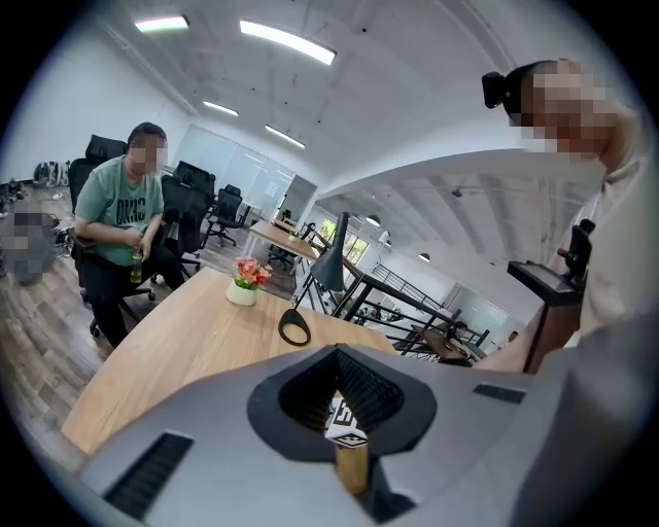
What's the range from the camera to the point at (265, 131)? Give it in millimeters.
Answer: About 3675 mm
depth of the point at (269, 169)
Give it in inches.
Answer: About 170.2 in
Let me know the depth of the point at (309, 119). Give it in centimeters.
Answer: About 332.6 cm
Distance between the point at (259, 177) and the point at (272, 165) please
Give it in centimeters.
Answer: About 56.2 cm
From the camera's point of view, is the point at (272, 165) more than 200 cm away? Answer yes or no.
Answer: Yes
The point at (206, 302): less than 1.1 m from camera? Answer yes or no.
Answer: Yes
